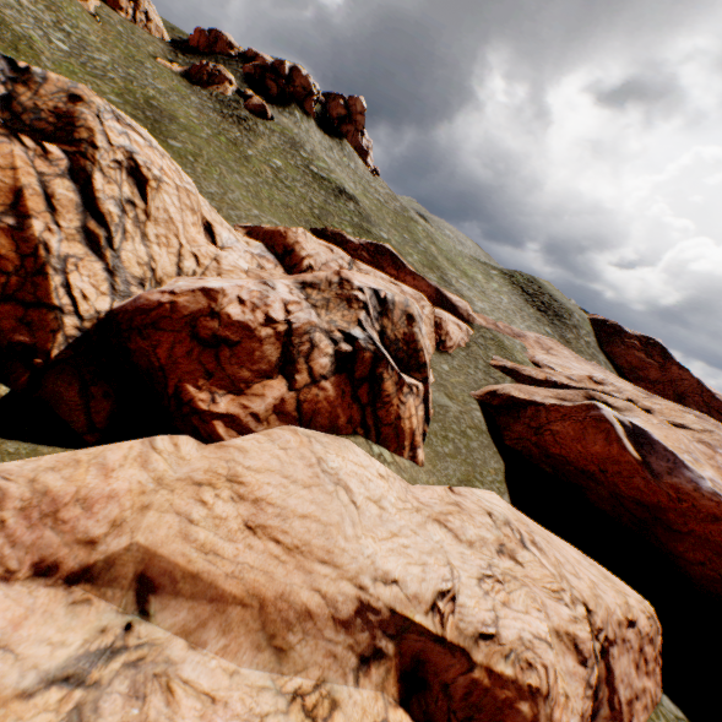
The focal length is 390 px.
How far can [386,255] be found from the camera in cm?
3717

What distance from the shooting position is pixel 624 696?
1405 centimetres

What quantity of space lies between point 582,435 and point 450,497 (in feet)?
40.5

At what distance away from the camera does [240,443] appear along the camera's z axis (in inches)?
505

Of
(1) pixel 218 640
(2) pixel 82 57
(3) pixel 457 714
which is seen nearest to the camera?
(1) pixel 218 640

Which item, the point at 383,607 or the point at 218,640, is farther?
the point at 383,607

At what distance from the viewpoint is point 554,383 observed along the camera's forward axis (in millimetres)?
33491

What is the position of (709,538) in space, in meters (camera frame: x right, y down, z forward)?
(18.79, 9.63, 21.36)

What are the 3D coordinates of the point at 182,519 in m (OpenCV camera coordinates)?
(-4.56, 4.02, 9.74)

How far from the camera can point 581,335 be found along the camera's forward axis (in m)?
59.5

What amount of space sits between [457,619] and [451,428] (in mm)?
14711

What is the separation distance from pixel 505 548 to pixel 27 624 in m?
13.4

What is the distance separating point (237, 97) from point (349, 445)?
53346mm

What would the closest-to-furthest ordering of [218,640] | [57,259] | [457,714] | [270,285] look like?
[218,640] < [457,714] < [57,259] < [270,285]

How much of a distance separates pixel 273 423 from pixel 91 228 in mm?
10006

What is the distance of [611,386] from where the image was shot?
3474cm

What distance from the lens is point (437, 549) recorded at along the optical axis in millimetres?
12368

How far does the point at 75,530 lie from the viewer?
9.00 m

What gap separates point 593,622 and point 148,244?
22769 mm

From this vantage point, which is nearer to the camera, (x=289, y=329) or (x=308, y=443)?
(x=308, y=443)

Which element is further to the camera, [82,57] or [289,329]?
[82,57]

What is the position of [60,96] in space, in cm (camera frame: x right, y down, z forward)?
(-1205, -1059, 1578)

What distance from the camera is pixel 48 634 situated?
728 cm
